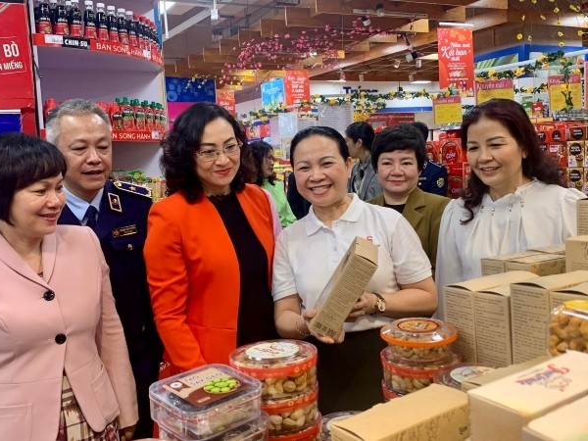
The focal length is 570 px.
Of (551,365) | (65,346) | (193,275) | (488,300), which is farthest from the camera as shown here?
(193,275)

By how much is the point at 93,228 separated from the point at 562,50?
541cm

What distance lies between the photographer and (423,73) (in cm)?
1998

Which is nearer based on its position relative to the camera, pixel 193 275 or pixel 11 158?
pixel 11 158

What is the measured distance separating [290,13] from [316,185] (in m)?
8.11

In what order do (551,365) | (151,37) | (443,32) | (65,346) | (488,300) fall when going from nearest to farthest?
(551,365) < (488,300) < (65,346) < (151,37) < (443,32)

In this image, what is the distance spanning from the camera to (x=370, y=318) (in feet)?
6.78

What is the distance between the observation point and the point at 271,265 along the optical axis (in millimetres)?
2224

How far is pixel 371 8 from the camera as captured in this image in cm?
941

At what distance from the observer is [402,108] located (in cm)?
2063

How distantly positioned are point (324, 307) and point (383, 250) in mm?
531

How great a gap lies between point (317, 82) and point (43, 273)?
1879 centimetres

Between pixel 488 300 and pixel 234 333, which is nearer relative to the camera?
pixel 488 300

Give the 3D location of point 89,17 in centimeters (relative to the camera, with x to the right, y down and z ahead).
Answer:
(-118, -118, 328)

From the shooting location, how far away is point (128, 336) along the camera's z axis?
2.27 m

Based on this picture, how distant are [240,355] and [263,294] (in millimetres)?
738

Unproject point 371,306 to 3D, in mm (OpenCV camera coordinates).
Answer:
(259, 286, 1894)

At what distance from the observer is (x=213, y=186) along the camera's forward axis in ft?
7.25

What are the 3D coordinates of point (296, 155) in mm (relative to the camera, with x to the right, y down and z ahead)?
(9, -245, 2135)

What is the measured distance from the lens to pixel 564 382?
0.92m

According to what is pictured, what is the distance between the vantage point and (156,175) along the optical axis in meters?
4.21

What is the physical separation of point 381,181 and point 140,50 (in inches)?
70.2

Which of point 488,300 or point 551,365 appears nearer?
point 551,365
